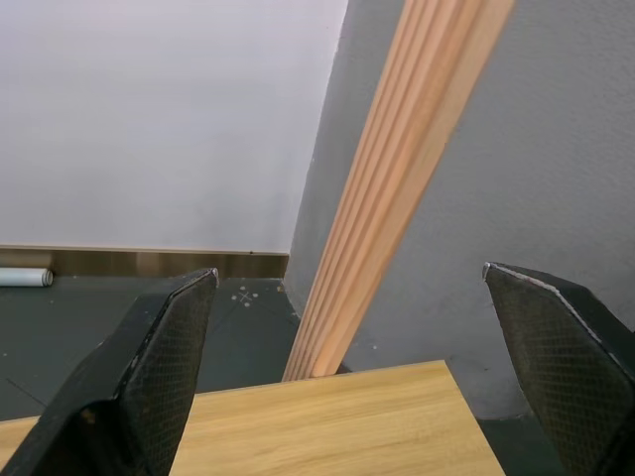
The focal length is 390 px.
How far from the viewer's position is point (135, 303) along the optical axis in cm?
7.5

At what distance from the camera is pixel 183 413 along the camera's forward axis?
0.265ft

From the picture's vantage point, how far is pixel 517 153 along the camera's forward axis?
0.530 metres

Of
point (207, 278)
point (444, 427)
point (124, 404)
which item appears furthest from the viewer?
point (444, 427)

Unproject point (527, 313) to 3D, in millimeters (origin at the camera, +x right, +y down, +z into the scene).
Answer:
(47, 17, 86)

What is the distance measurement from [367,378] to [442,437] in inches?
2.61

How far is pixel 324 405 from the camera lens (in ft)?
0.924

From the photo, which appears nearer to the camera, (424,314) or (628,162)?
(628,162)

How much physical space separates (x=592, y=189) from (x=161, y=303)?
591mm

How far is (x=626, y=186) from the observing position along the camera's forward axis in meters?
0.481

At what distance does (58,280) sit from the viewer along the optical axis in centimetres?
102.3

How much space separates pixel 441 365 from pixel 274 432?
14.9 cm

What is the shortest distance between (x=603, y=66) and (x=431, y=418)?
16.72 inches

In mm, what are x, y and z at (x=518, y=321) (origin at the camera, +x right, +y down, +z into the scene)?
(47, 20, 90)

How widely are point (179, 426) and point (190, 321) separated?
21mm

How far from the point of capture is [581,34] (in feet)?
1.380

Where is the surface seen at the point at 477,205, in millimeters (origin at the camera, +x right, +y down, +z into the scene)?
(246, -48, 592)

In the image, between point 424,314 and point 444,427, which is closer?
point 444,427

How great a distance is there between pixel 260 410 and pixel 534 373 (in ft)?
0.734

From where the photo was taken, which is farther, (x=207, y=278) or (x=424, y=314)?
(x=424, y=314)

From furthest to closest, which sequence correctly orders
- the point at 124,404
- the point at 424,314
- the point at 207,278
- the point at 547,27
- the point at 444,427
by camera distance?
the point at 424,314 → the point at 547,27 → the point at 444,427 → the point at 207,278 → the point at 124,404

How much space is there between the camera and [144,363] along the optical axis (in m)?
0.064

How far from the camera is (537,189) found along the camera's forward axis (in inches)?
21.54
